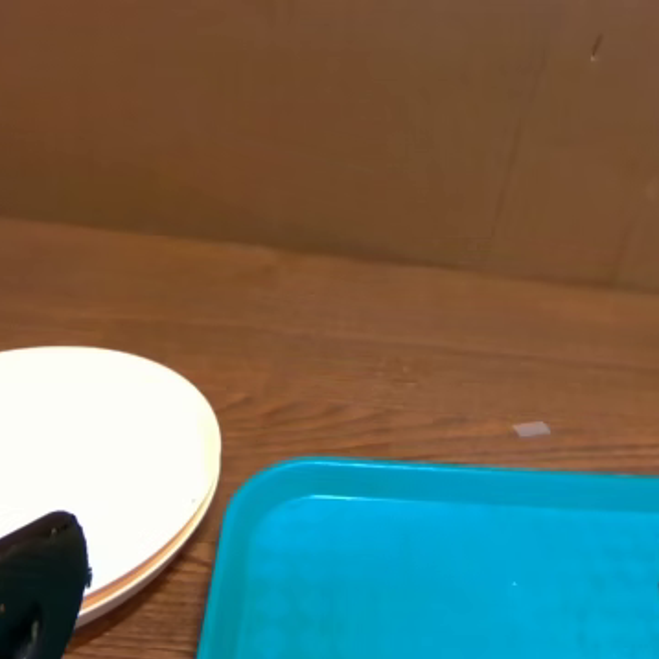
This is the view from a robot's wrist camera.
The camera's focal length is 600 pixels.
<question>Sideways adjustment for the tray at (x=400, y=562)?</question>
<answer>12 mm to the right.</answer>
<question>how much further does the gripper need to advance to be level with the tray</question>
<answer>145 mm.</answer>
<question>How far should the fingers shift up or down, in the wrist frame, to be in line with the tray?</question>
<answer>159 mm down.</answer>
